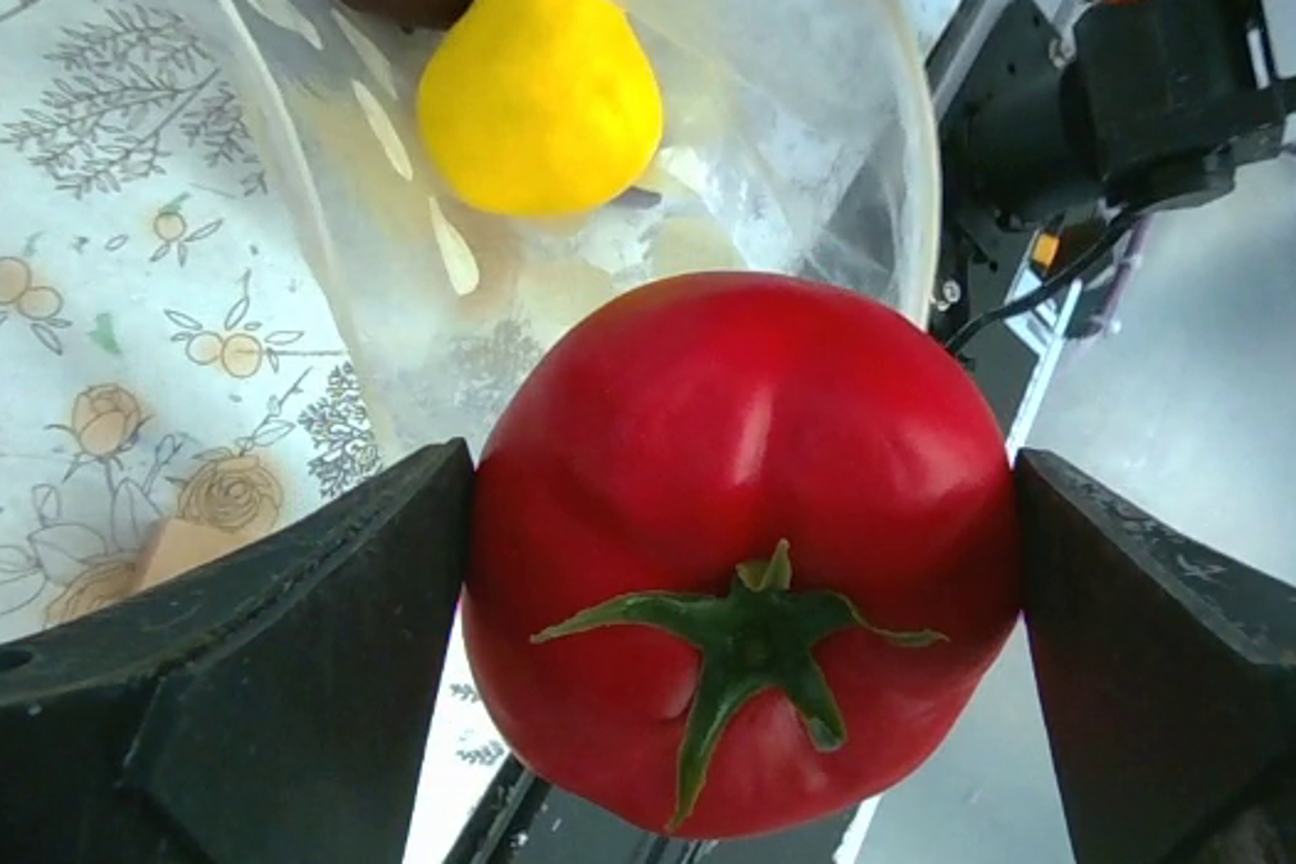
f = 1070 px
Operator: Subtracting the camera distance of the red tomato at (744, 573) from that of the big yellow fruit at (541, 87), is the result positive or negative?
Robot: positive
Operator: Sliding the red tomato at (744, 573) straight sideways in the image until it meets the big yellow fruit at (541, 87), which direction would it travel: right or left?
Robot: left
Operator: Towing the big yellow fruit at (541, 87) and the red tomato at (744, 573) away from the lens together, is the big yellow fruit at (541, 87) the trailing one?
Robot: no
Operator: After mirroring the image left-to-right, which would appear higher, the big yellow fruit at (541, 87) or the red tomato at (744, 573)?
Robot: the big yellow fruit
